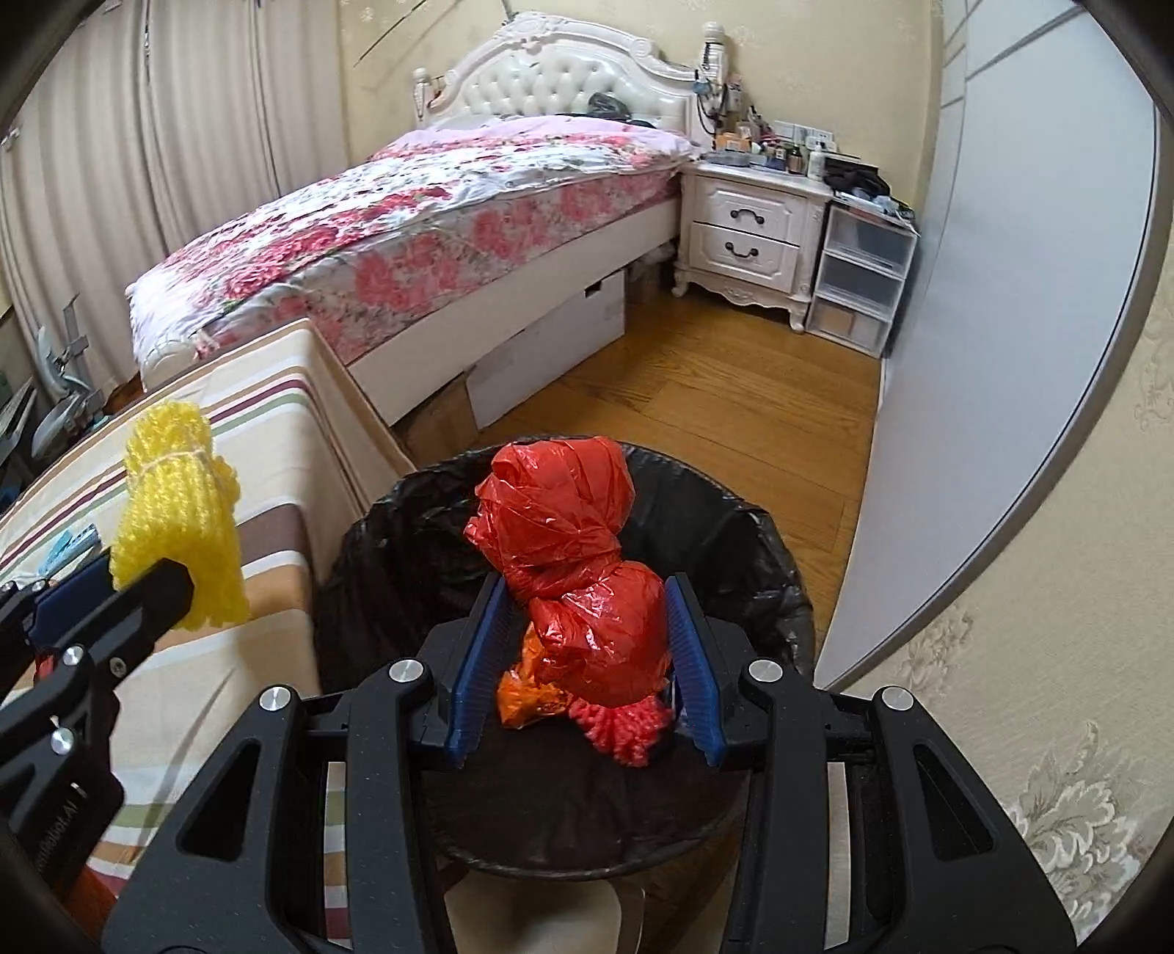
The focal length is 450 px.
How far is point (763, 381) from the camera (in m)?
1.299
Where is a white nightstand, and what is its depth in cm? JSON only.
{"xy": [752, 227], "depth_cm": 133.3}
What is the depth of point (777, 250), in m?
1.342
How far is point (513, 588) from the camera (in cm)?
11.2
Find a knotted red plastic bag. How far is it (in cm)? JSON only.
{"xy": [556, 501], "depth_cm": 11.2}
